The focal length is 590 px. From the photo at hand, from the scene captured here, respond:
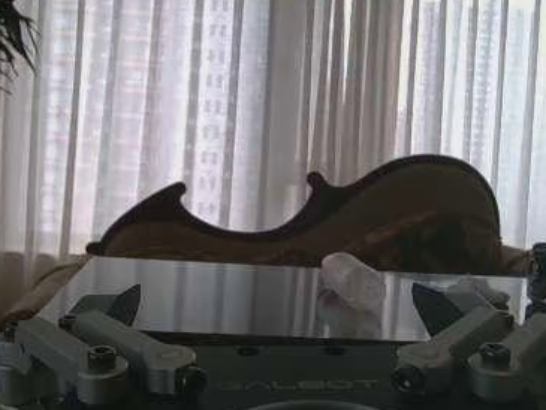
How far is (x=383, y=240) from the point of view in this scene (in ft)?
7.308

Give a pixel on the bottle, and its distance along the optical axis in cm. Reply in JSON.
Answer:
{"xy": [353, 279], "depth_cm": 87.3}

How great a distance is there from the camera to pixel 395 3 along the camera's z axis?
3033 millimetres

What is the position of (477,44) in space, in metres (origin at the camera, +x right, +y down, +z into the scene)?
(1.085, -0.856, 3.111)

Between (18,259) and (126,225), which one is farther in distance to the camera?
(18,259)

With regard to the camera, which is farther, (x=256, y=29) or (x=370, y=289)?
(x=256, y=29)

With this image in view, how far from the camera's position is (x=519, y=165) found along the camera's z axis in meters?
3.192

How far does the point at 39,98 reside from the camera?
9.100ft

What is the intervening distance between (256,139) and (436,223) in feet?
3.521

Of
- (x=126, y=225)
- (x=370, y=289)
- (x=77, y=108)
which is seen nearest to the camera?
(x=370, y=289)

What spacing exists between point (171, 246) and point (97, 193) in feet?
2.551

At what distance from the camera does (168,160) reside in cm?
288.9

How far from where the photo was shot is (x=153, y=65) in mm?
2836

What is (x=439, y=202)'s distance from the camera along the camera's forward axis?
2.414 metres

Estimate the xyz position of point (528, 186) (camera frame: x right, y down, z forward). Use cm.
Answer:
(136.5, -10.5, 320.7)

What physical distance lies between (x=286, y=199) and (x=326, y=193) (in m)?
0.594

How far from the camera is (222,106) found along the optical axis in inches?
114.49

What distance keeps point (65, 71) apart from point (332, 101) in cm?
133.7
